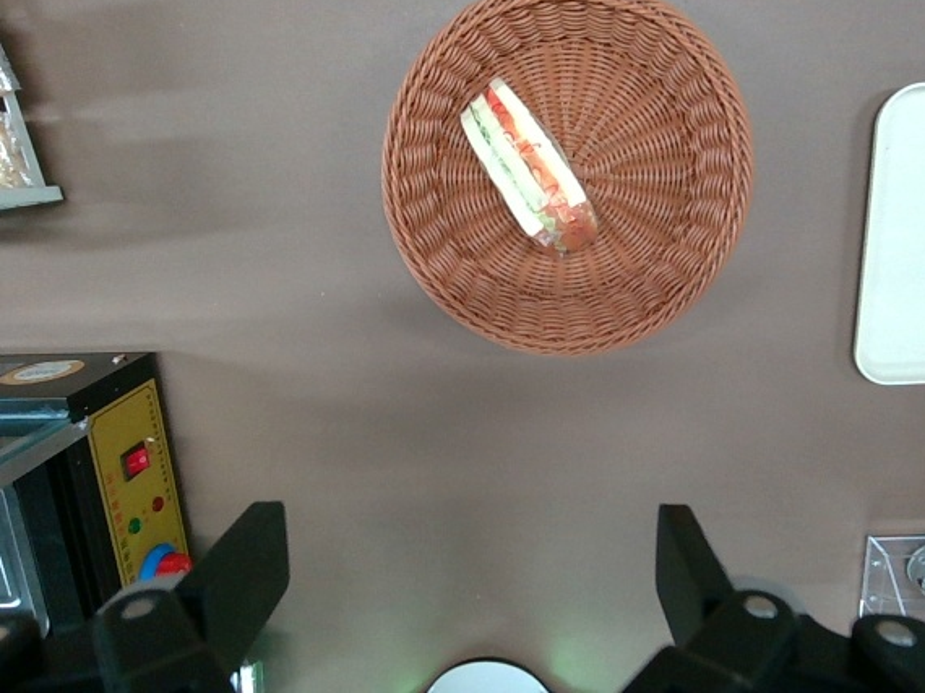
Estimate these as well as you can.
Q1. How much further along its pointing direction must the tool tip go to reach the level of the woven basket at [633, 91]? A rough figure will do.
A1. About 39 cm.

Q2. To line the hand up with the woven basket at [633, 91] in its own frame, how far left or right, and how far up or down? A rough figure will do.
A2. 11 cm to the right; 17 cm up.

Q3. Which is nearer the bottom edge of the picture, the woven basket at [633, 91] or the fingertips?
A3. The fingertips.

